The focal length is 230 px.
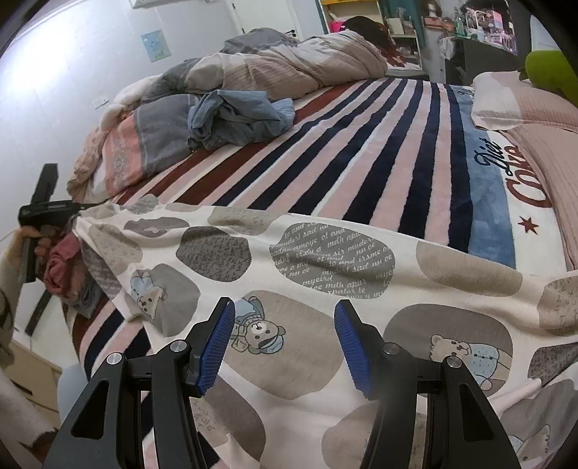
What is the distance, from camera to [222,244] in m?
0.26

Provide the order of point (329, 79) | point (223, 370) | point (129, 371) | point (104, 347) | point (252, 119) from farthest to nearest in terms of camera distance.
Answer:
point (329, 79)
point (252, 119)
point (104, 347)
point (223, 370)
point (129, 371)

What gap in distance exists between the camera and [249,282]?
0.23 metres

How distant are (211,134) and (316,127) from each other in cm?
26.0

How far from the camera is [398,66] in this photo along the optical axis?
121.9 cm

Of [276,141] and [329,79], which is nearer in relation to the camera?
[276,141]

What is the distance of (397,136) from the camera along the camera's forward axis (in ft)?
1.28

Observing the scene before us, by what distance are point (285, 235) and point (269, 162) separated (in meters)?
0.22

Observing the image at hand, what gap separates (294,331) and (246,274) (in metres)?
0.08

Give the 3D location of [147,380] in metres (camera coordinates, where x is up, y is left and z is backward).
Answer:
(-0.051, 0.050, -0.056)

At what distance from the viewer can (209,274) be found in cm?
23.8

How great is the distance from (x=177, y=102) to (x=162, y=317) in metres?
0.63

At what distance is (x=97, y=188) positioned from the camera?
51.8cm

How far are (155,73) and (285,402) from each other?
2.82 meters

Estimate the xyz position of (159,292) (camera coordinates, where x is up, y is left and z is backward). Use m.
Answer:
(-0.062, 0.139, -0.211)

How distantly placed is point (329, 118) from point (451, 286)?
508mm

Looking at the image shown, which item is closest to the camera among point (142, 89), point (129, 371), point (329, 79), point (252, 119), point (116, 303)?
point (129, 371)

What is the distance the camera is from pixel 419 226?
9.03 inches

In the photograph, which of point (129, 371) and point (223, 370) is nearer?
point (129, 371)

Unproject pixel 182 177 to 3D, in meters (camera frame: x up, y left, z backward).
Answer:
(0.133, 0.242, -0.470)

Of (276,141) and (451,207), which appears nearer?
(451,207)

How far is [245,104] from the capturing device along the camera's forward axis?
42.4cm

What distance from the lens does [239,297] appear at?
215 millimetres
